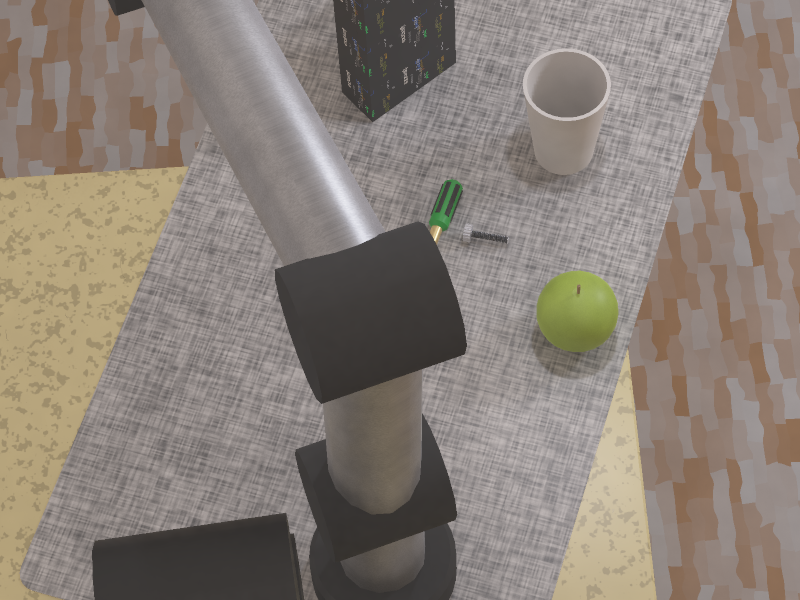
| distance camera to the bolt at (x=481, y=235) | 188cm |
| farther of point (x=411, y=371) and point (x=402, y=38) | Point (x=402, y=38) |
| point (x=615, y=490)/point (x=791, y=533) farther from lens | Point (x=791, y=533) |
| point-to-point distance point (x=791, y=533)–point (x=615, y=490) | 69cm |
